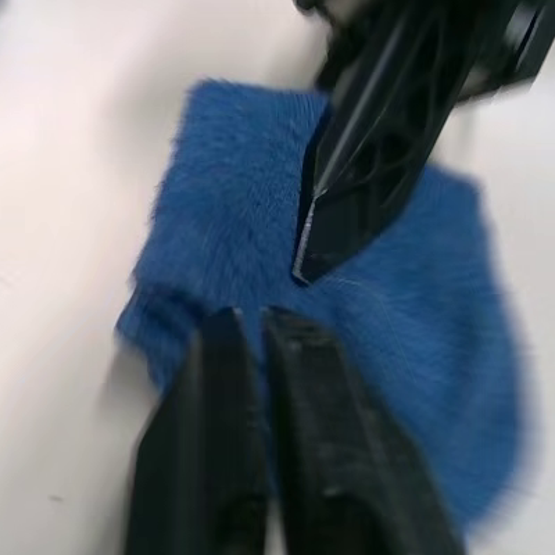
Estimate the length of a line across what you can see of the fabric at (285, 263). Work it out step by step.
Actual size ≈ 9.5 cm
Edge pixels: (156, 205), (519, 369)
Size in the image = √((519 − 156)² + (369 − 205)²) = 398 px
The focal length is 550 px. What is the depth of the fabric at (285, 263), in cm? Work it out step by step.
Distance = focal length × actual size ÷ size in the image = 550 × 9.5 ÷ 398 = 13.1 cm
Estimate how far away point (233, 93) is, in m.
0.13
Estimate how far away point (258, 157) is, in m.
0.13
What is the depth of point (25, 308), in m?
0.16
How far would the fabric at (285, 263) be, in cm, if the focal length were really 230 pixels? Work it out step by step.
Distance = focal length × actual size ÷ size in the image = 230 × 9.5 ÷ 398 = 5.5 cm
